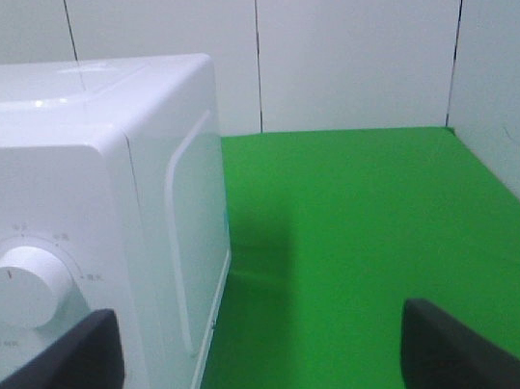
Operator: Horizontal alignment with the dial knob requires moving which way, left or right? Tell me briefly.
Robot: Aligning the TCP with the dial knob requires a shift to the left.
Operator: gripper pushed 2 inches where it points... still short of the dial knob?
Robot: Yes
